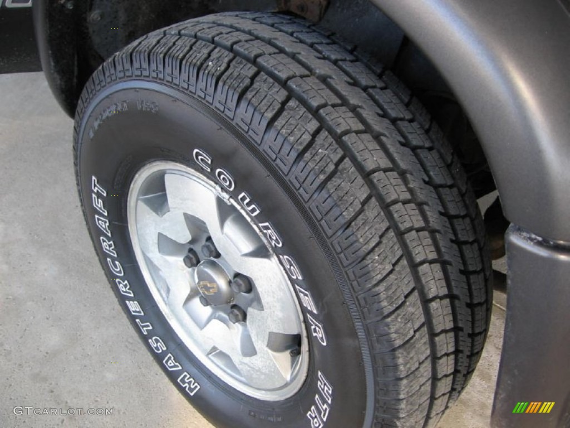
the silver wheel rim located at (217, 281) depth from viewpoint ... 1.37 metres
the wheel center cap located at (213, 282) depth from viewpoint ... 1.37 metres
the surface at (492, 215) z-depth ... 1.35 metres
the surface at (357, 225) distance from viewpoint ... 1.11 metres
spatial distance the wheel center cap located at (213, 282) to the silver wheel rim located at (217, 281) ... 0.01 metres
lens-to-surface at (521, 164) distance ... 1.02 metres
